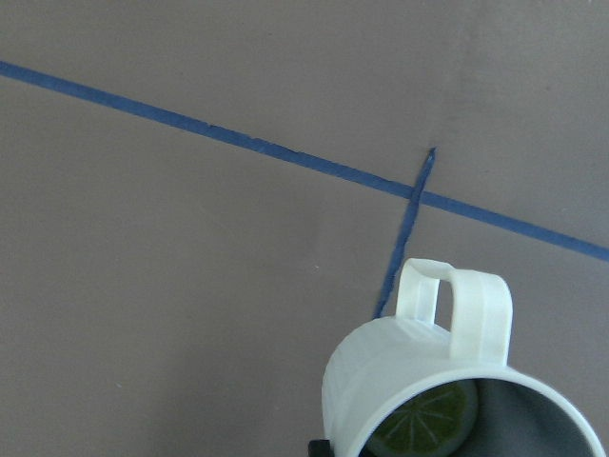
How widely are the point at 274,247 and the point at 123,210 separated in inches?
4.48

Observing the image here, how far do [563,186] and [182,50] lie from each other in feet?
1.04

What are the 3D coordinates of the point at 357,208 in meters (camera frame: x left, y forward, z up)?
(-0.040, 0.341, 0.017)

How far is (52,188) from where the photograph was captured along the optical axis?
0.32 metres

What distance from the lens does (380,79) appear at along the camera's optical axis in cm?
33.9

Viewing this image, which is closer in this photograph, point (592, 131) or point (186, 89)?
point (186, 89)

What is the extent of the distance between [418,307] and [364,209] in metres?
0.13

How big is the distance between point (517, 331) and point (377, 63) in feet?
0.79

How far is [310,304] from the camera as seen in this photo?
341 millimetres

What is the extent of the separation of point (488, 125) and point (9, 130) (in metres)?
0.36

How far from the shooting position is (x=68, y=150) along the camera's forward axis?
319 millimetres

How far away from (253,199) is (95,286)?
0.432 feet

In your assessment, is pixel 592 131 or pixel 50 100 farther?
pixel 592 131

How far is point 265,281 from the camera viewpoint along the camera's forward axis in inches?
13.25

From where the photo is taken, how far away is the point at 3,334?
1.047 ft

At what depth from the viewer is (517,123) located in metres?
0.35

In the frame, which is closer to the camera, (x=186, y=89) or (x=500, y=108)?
(x=186, y=89)

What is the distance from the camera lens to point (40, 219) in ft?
1.04

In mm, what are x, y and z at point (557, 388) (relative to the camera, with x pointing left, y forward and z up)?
(-209, 365, -131)

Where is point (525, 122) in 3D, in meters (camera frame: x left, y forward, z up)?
(-0.176, 0.352, 0.087)

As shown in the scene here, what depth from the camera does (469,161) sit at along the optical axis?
34.9 cm
